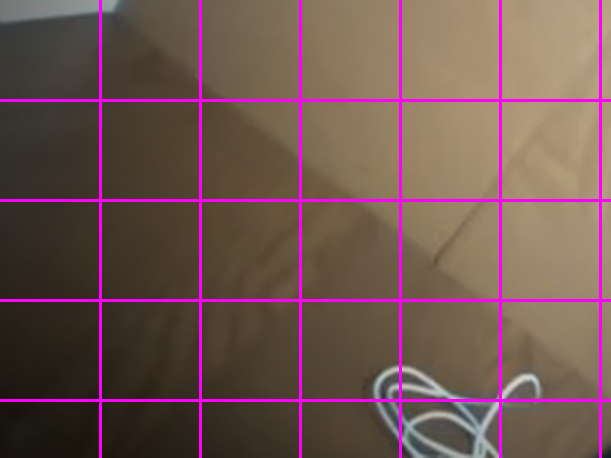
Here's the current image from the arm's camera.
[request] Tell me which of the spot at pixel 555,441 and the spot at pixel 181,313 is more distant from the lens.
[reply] the spot at pixel 555,441
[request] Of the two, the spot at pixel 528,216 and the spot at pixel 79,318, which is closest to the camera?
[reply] the spot at pixel 79,318
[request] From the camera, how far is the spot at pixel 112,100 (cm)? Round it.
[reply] 87cm
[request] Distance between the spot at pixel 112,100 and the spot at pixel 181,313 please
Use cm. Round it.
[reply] 28cm
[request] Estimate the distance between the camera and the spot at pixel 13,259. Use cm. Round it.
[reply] 62cm
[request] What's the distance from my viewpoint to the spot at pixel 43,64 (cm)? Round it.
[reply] 85cm
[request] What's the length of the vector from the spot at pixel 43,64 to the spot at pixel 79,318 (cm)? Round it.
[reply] 32cm
